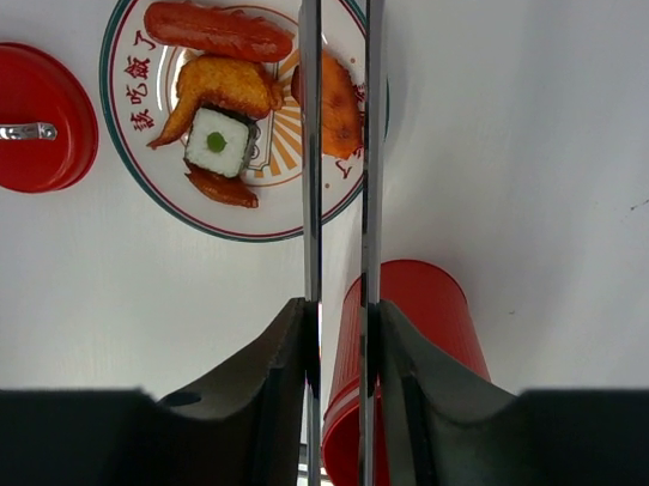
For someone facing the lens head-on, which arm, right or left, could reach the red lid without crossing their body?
Right

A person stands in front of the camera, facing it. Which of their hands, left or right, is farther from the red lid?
Left

